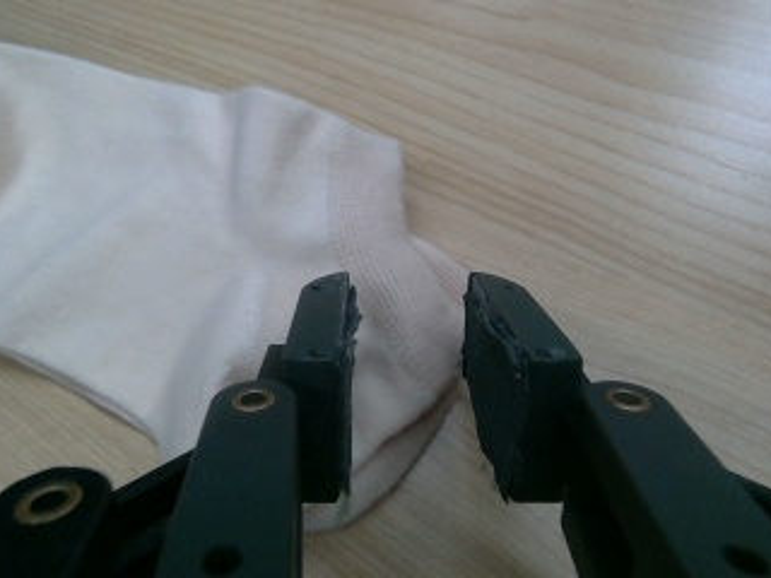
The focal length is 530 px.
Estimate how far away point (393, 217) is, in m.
0.113
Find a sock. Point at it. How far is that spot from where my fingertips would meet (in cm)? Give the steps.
Where the fingertips would meet: pixel (409, 319), depth ≈ 11.2 cm
Sock: pixel (107, 222), depth ≈ 12.2 cm
Forward = object depth - fingertip depth = 12.2 - 11.2 = 1.0 cm
Right of the fingertips ≈ -7.0 cm
Down from the fingertips ≈ -2.2 cm
Straight-line distance = √(forward² + right² + down²) = √(1.0² + (-7.0)² + (-2.2)²) = 7.4 cm
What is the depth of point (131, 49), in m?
0.196
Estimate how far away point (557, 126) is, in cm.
15.2
